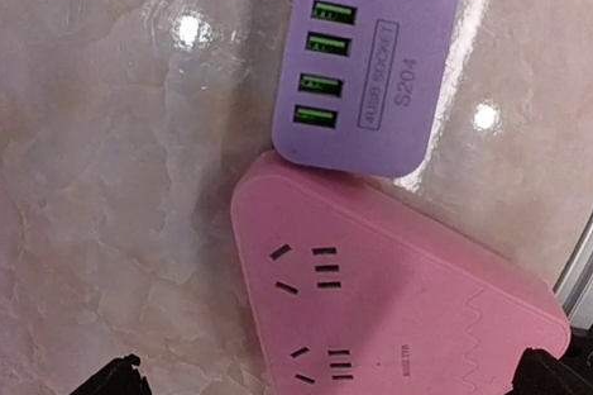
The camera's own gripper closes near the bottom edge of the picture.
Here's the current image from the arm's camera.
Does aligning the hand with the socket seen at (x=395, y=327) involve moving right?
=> Yes.
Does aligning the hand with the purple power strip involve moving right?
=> Yes.
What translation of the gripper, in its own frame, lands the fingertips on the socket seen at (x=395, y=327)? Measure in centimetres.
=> Right 2.4 centimetres, then down 2.8 centimetres, then forward 4.4 centimetres.
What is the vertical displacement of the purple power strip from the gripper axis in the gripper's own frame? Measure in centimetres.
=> Up 6.5 centimetres.
